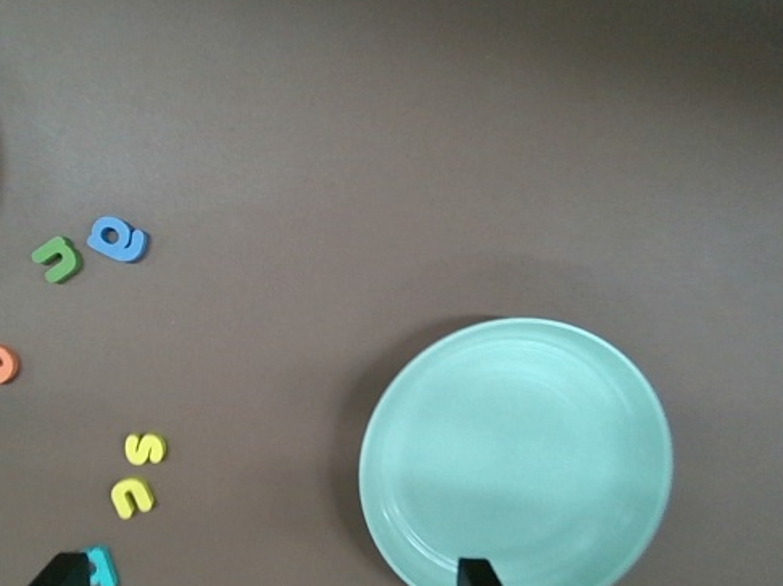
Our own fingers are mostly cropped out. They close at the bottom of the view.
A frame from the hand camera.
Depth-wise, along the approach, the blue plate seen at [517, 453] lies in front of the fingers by 24.3 cm.
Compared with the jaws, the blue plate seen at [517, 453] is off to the right.
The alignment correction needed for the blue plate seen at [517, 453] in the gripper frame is 14.4 cm right and 4.1 cm down.
